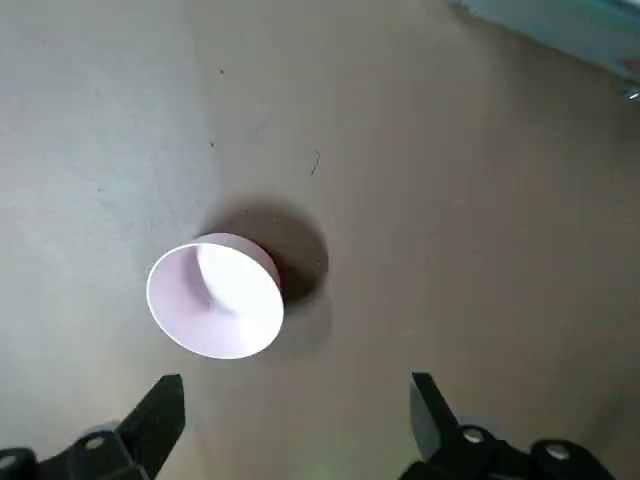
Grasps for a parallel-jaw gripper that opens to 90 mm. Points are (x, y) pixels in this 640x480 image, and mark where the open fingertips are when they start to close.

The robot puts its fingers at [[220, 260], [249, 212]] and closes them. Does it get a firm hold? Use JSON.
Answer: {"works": true}

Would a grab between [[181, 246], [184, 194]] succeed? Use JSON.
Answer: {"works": false, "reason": "off_balance"}

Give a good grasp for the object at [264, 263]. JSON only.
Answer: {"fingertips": [[237, 262], [259, 216]]}

